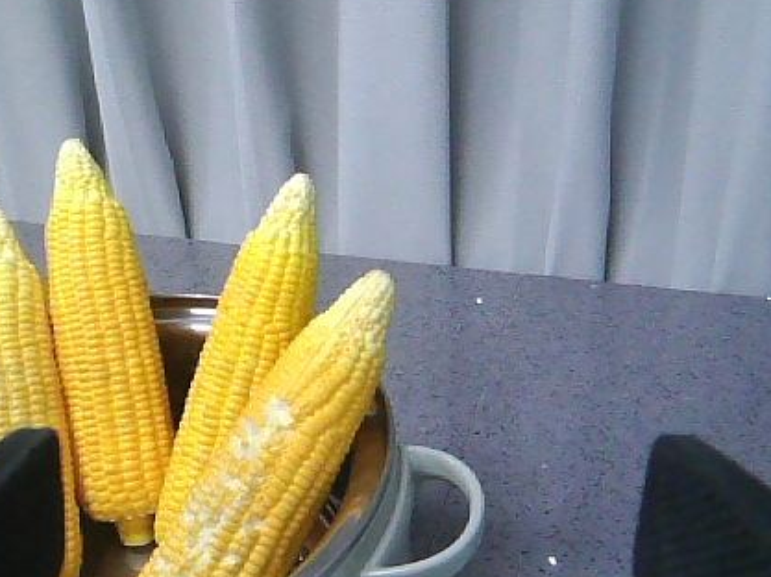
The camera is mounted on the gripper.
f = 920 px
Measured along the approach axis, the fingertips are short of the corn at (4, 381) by 0.25 m.
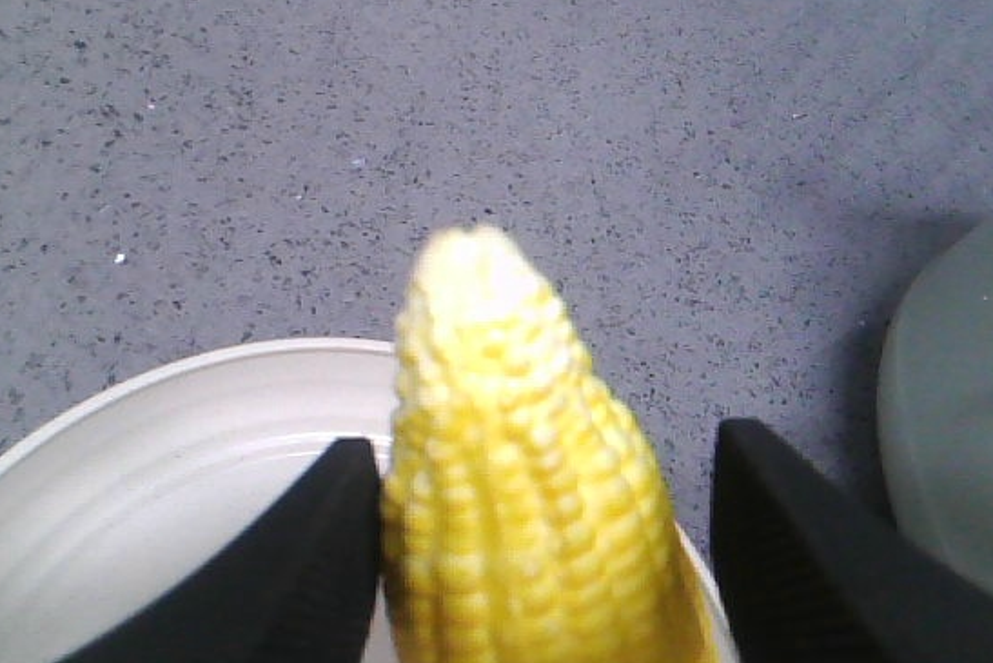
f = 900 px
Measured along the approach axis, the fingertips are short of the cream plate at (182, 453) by 0.08 m.
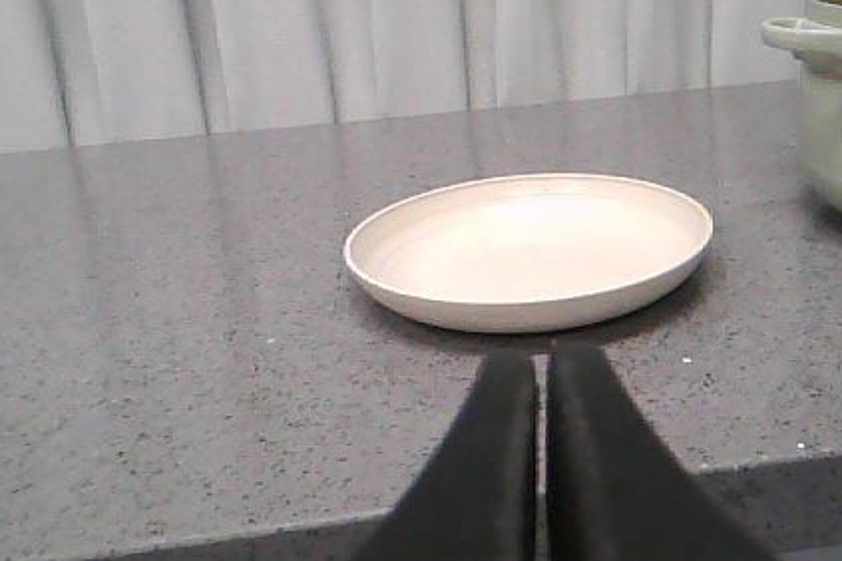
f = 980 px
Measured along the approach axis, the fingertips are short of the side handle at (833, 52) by 0.39 m.
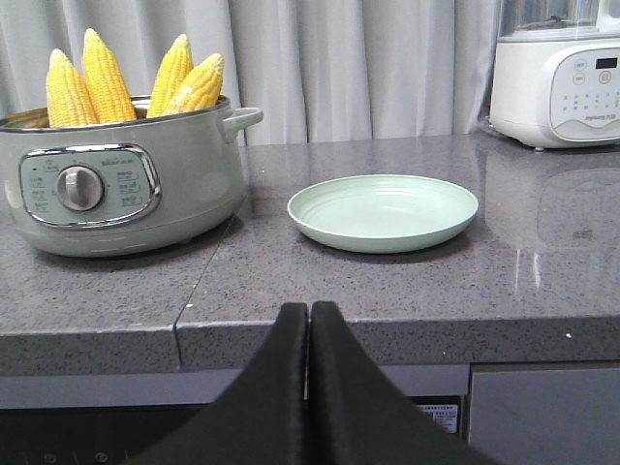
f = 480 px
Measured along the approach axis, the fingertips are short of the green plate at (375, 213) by 0.39 m.
